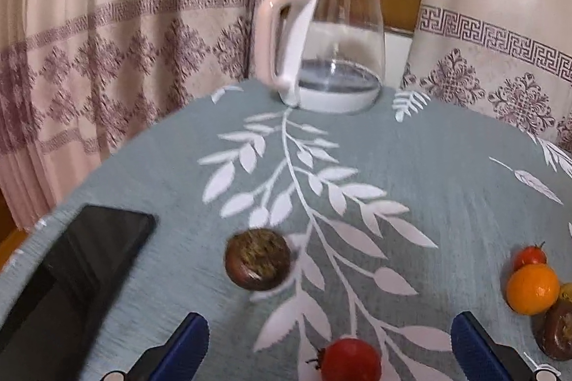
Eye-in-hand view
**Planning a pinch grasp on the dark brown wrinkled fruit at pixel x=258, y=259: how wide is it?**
roughly 4.0cm

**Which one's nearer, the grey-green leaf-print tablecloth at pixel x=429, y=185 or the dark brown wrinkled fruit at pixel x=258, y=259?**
the dark brown wrinkled fruit

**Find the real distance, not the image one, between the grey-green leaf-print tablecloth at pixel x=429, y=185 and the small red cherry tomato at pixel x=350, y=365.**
roughly 19.8cm

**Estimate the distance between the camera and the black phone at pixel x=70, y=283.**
roughly 13.5cm

